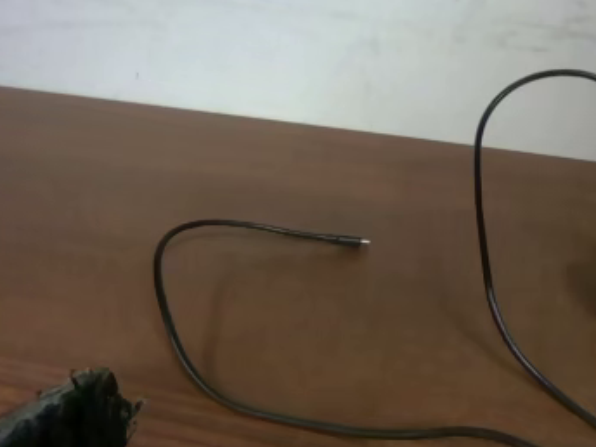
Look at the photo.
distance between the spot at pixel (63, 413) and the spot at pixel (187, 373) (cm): 25.3
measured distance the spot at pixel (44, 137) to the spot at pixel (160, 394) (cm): 37.5
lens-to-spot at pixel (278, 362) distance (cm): 33.5
